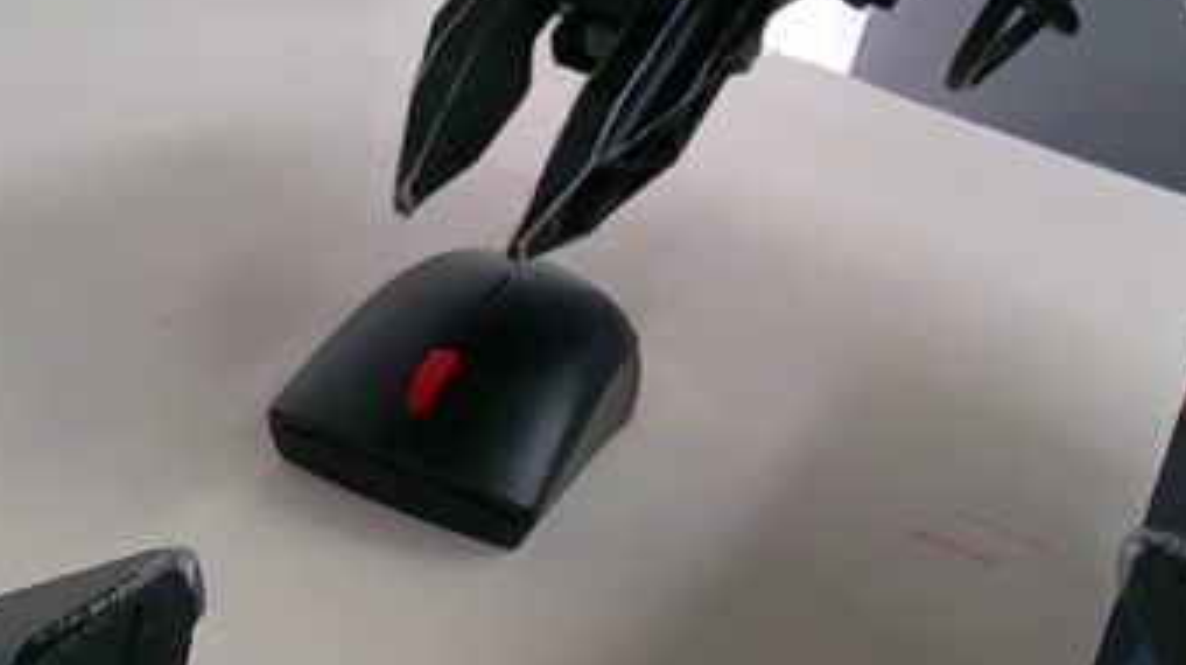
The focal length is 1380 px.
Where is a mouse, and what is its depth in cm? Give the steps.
Position in the image: (460, 390)
Opposite edges: (363, 305), (569, 485)
Size in pixels = sqrt((569 - 363)^2 + (485 - 305)^2) = 274 px
Real size: about 5.8 cm
Distance from the camera = focal length * real size / size in pixels = 1380 * 5.8 / 274 = 29.2 cm
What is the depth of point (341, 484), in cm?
26.5
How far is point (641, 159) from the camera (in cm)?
25.5
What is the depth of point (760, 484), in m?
0.314
